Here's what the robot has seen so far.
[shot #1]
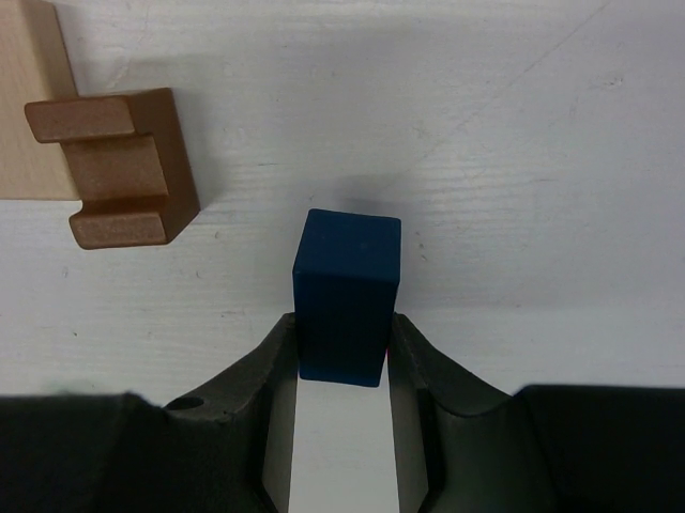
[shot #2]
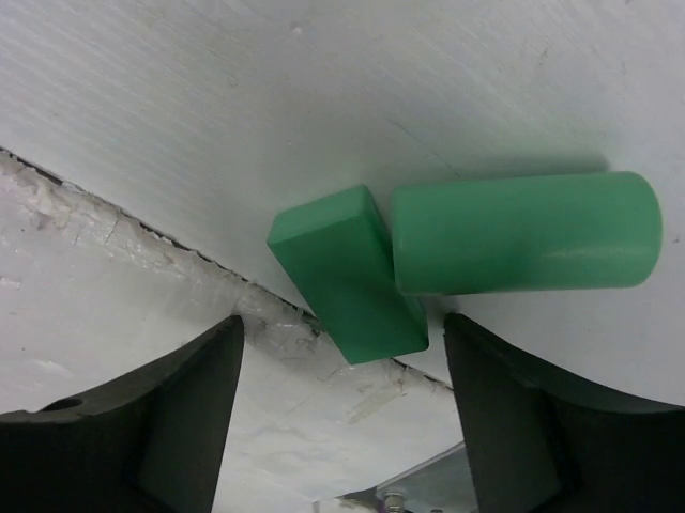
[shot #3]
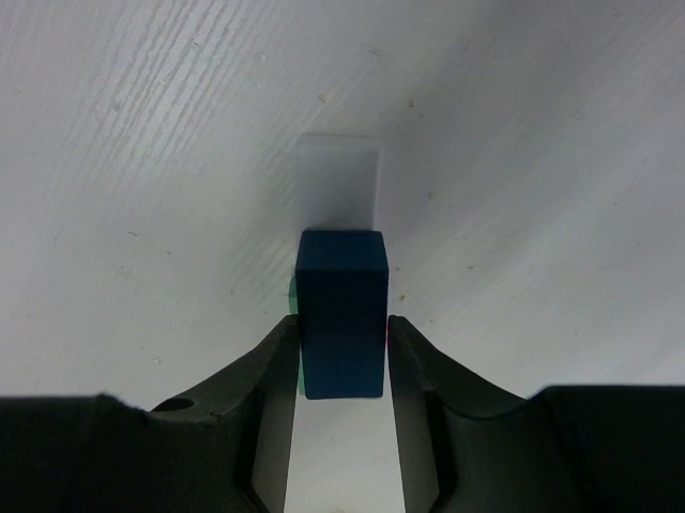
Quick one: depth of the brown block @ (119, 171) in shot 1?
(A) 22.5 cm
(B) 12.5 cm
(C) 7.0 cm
(B) 12.5 cm
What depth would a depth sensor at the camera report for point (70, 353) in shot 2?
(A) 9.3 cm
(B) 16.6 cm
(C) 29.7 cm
(B) 16.6 cm
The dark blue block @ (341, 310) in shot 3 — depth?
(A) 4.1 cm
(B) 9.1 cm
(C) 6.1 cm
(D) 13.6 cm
(D) 13.6 cm
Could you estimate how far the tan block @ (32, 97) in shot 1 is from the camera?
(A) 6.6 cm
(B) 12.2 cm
(B) 12.2 cm
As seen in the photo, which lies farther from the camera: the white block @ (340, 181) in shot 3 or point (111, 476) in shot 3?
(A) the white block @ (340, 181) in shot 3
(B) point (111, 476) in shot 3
(A) the white block @ (340, 181) in shot 3
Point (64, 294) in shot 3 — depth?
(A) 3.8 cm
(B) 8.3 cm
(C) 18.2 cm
(C) 18.2 cm
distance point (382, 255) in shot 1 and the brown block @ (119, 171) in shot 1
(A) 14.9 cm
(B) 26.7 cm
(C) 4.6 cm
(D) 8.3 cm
(D) 8.3 cm
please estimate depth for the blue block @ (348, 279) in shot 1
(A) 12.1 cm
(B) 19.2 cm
(A) 12.1 cm
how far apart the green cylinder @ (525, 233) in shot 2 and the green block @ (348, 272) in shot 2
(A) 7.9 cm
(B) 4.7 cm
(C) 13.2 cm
(B) 4.7 cm
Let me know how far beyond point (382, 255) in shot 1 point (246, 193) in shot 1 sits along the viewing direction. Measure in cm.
2.1 cm
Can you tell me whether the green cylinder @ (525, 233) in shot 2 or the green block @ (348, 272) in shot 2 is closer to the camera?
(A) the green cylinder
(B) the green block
(A) the green cylinder
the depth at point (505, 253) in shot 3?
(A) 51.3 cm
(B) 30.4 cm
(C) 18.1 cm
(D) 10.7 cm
(C) 18.1 cm
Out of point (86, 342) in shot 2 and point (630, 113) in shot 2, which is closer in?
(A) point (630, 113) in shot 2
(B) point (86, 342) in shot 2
(A) point (630, 113) in shot 2
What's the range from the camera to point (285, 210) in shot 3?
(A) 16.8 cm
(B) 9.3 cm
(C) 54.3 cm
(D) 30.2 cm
(A) 16.8 cm
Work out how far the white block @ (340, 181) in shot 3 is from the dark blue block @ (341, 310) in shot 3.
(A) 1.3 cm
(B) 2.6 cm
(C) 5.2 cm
(C) 5.2 cm
